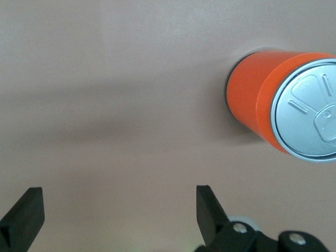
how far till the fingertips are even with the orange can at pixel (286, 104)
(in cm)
~24 centimetres
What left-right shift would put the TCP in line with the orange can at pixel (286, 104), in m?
Right: 0.24 metres
